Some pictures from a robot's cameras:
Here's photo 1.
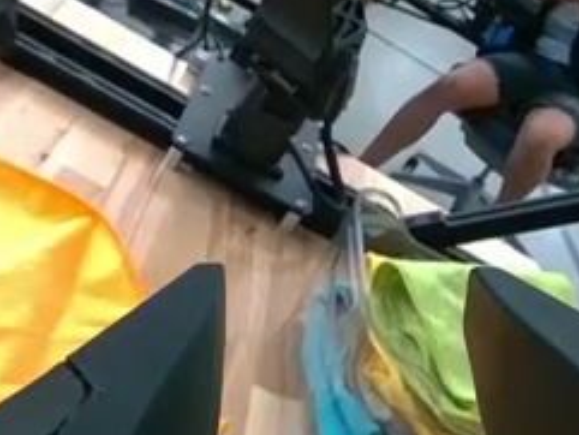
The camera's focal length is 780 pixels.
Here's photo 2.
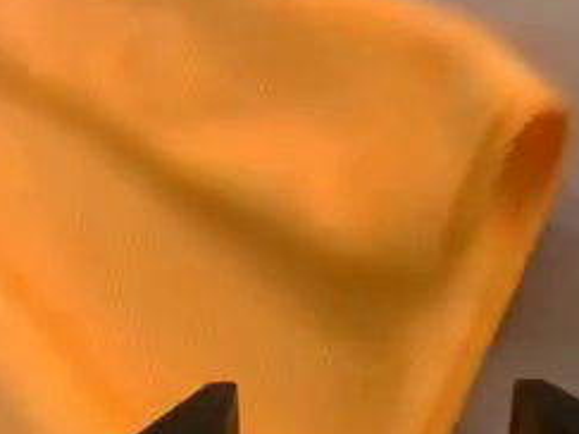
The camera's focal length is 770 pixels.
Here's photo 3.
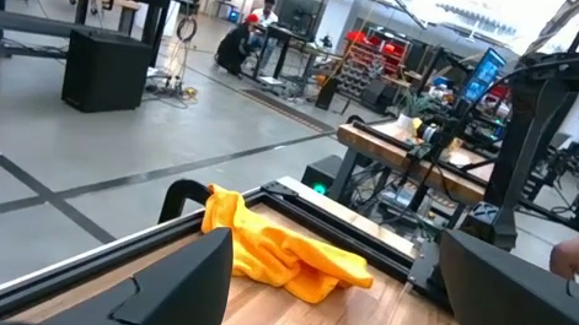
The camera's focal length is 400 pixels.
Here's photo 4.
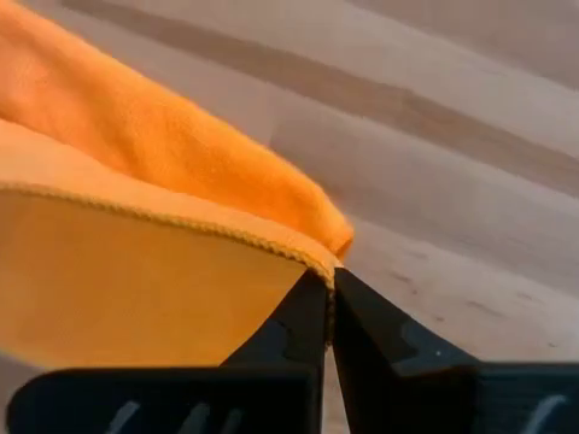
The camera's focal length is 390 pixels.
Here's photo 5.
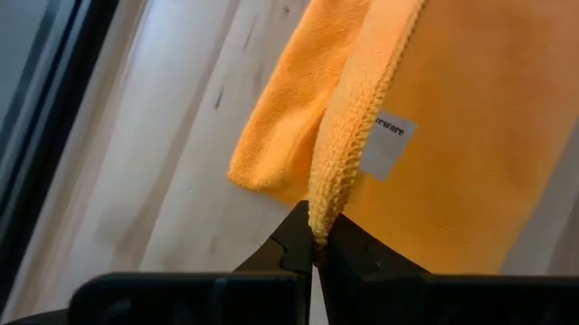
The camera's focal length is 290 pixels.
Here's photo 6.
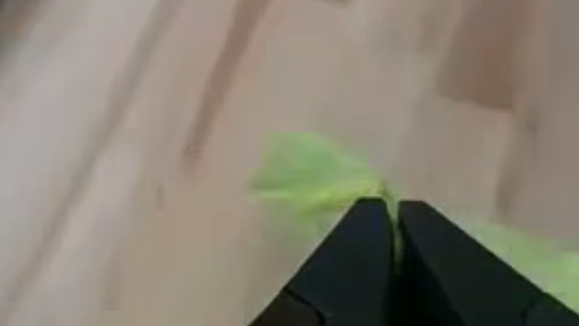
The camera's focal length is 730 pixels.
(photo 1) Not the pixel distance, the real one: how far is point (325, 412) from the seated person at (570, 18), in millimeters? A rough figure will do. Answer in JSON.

{"answer_mm": 2305}

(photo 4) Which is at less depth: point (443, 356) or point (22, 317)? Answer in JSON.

{"answer": "point (443, 356)"}

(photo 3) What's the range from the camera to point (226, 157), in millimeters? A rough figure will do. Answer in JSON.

{"answer_mm": 3260}

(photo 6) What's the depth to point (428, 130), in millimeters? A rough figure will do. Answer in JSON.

{"answer_mm": 332}

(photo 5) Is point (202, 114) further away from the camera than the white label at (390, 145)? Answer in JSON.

{"answer": true}

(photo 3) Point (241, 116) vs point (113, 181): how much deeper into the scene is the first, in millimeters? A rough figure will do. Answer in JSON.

{"answer_mm": 2142}

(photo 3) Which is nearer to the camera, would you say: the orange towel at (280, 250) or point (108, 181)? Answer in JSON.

{"answer": "orange towel at (280, 250)"}

